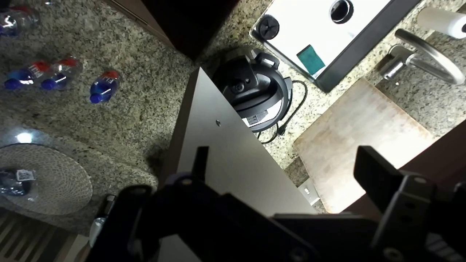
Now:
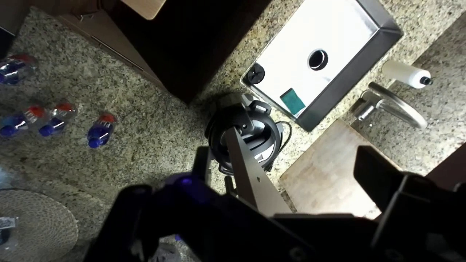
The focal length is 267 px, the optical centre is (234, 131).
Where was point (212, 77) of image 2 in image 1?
[218, 30]
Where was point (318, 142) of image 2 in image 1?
[336, 105]
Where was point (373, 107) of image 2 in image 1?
[403, 63]
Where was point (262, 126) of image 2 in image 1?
[267, 81]
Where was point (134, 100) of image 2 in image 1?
[137, 55]
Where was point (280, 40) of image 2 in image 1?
out of view
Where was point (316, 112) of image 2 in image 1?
[337, 72]
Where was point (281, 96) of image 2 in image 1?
[297, 54]
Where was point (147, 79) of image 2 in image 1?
[149, 33]
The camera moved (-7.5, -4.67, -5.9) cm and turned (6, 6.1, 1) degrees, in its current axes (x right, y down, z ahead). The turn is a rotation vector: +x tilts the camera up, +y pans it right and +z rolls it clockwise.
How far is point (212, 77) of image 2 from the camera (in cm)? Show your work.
Same point in image 1: (218, 30)
Lens distortion: small
With the camera's turn undone = (218, 30) rotated by (-6, -6.1, -1) degrees = (189, 60)
Shift in x = 189 − 212 = -23 px
Pixels from centre = 189 − 234 = -45 px
Depth = (focal length × move right − pixels from centre × move ahead) ÷ shift = (267 × (-7.5) − (-45) × (-5.9)) ÷ (-23) = (-2002.5 − 265.5) ÷ (-23) = -2268 ÷ (-23) = 98.6 cm
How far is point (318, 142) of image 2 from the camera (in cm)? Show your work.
Same point in image 1: (336, 105)
Lens distortion: small
With the camera's turn undone = (336, 105) rotated by (-6, -6.1, -1) degrees = (304, 132)
Shift in x = 304 − 318 = -14 px
Pixels from centre = 304 − 234 = 70 px
Depth = (focal length × move right − pixels from centre × move ahead) ÷ shift = (267 × (-7.5) − 70 × (-5.9)) ÷ (-14) = (-2002.5 − (-413)) ÷ (-14) = -1589.5 ÷ (-14) = 113.5 cm
